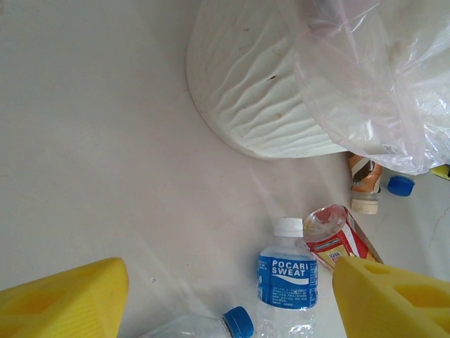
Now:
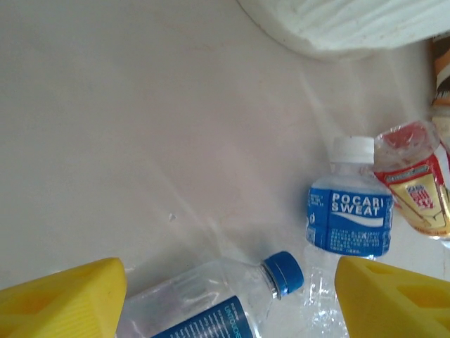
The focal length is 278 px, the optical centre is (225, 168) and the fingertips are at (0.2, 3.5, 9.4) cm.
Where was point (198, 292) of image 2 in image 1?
out of view
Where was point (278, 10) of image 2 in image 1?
[231, 134]
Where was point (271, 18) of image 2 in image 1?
[228, 137]
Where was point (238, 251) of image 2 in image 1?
[204, 307]
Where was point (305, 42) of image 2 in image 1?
[251, 152]
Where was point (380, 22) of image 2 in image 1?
[293, 149]
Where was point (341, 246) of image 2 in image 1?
[279, 300]
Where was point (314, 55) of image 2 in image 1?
[259, 158]
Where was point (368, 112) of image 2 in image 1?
[302, 196]
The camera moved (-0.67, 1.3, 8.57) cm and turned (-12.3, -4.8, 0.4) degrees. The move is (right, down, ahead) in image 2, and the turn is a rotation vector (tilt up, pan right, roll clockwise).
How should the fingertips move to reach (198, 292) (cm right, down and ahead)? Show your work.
In image 1: out of view, so can't triangulate
Depth ≈ 22.5 cm
Right of the camera = (x - centre x) · depth / focal length = (198 - 225) · 22.5 / 278 = -2.2 cm
Down from the camera = (y - centre y) · depth / focal length = (292 - 168) · 22.5 / 278 = 10.0 cm
Offset = (right, down, depth) - fingertips = (-2.2, 10.0, 22.5) - (0.2, 3.5, 9.4) = (-2.4, 6.5, 13.1) cm
Is that point where the fingertips would close? no
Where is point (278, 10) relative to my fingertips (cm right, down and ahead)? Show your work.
In image 1: (231, 134)
Lens distortion: small
Without the rotation = (231, 134) rotated by (12.3, 4.8, -0.4) degrees = (255, 70)
Shift in y = 70 - 10 = 60 px
Pixels from centre = 70 - 168 = -98 px
Depth = (focal length · move down - pixels from centre · move ahead) / shift = (278 · 1.3 - (-98) · 8.57) / 60 = (361.4 - (-839.86)) / 60 = 1201.26 / 60 = 20.0 cm
Right of the camera = (x - centre x) · depth / focal length = (278 - 225) · 20.0 / 278 = 3.8 cm
Down from the camera = (y - centre y) · depth / focal length = (10 - 168) · 20.0 / 278 = -11.4 cm
Offset = (right, down, depth) - fingertips = (3.8, -11.4, 20.0) - (0.2, 3.5, 9.4) = (3.6, -14.9, 10.6) cm
Is that point where the fingertips would close? no
